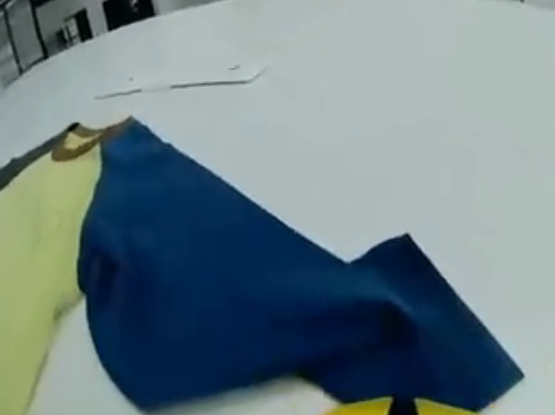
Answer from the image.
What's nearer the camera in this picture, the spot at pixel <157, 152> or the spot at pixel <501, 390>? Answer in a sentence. The spot at pixel <501, 390> sits closer.
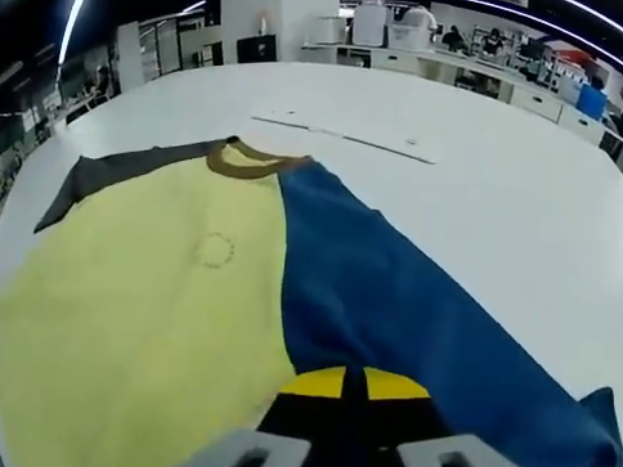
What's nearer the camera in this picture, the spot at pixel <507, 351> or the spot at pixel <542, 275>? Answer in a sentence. The spot at pixel <507, 351> sits closer.
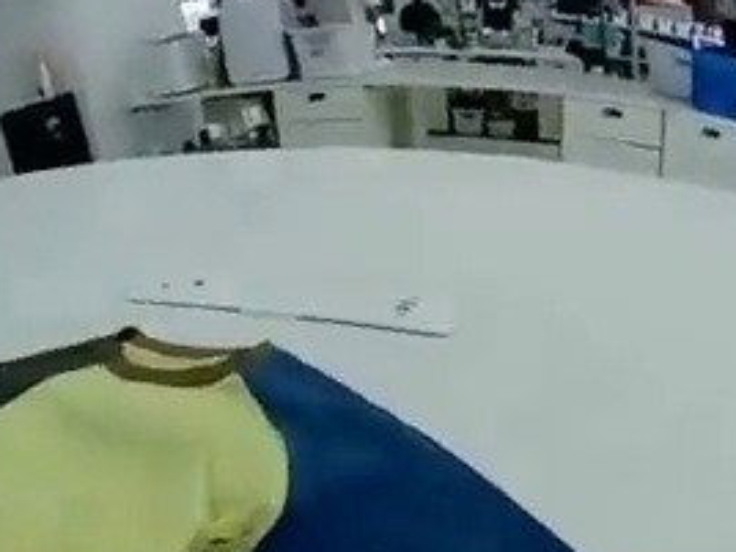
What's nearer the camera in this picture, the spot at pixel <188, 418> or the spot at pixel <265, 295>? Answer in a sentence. The spot at pixel <188, 418> sits closer.
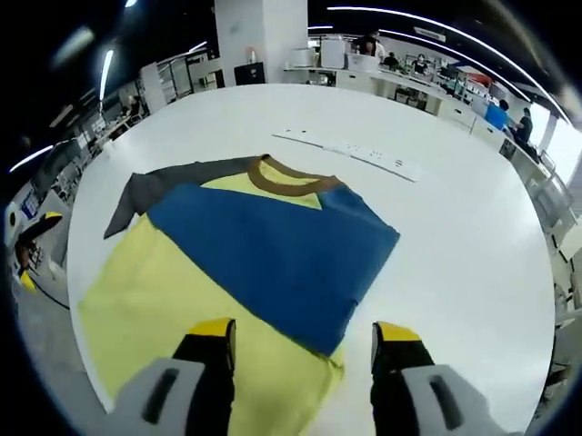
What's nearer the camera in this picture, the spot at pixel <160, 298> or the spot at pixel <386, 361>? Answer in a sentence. The spot at pixel <386, 361> sits closer.
